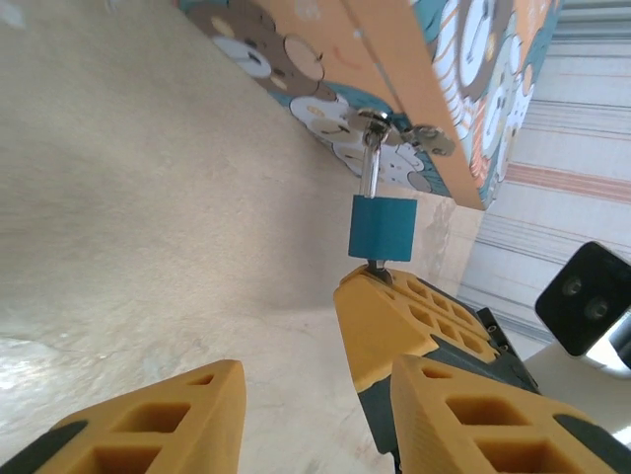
Prompt: Along the direction of approach, how far does the box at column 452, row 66 lie ahead of the tips?
Response: about 3.5 cm

Prompt: Determine if the box is positioned left of the end effector. Yes or no?
Response: no

Prompt: From the wrist camera's point of view, how high or low is the box relative to the gripper's aim?
Response: up: 6.8 cm

